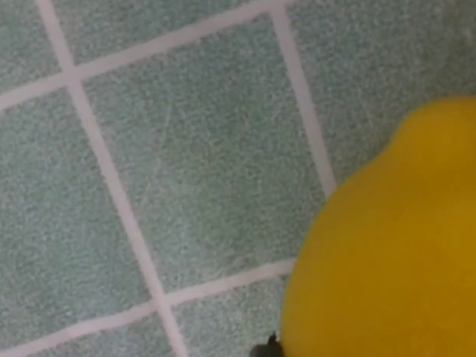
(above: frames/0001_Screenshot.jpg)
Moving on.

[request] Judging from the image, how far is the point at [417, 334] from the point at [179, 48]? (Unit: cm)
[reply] 7.1 centimeters
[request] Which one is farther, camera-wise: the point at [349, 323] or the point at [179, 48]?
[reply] the point at [179, 48]
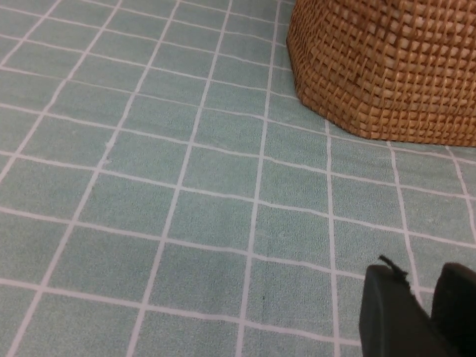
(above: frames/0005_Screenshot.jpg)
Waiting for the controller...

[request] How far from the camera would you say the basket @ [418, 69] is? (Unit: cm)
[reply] 29.2 centimeters
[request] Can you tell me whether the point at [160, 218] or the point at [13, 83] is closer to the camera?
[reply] the point at [160, 218]
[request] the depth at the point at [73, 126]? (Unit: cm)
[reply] 28.1 centimeters
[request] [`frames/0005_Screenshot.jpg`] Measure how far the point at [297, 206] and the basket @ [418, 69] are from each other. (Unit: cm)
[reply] 12.2 centimeters
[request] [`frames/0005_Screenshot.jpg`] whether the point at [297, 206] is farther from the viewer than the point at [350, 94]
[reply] no
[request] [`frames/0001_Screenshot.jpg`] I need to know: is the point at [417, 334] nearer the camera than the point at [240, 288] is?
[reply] yes
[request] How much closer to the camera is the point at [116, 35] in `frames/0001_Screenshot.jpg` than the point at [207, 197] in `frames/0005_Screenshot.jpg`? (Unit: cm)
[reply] 12.8 centimeters
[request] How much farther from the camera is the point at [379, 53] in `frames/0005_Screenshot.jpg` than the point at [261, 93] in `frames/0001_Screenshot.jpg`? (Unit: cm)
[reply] 15.4 centimeters
